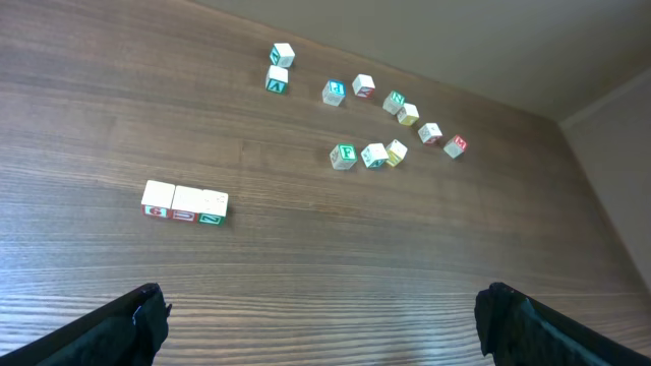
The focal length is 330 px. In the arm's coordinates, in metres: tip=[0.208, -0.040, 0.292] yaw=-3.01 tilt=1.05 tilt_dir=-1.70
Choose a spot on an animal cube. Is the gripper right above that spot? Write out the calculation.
Animal cube: at (159, 191)
Going straight down, the gripper lands at: (202, 355)
Offset right in the image ~ -0.081 m
Offset up in the image ~ 0.160 m
Image right, in the arm's axes = (cos(yaw), sin(yaw)) = (cos(-3.01), sin(-3.01)) = (-0.991, -0.131)
Image up, in the arm's axes = (-sin(yaw), cos(yaw)) = (0.131, -0.991)
Move = offset right * image right + offset up * image up = -0.081 * (-0.991, -0.131) + 0.160 * (0.131, -0.991) = (0.101, -0.148) m
Target = tip + move = (0.208, -0.040) + (0.101, -0.148) = (0.309, -0.188) m
Distance to move = sqrt(0.101**2 + (-0.148)**2) = 0.179 m
Lined up (within 0.02 m)? 0.179 >= 0.02, so no
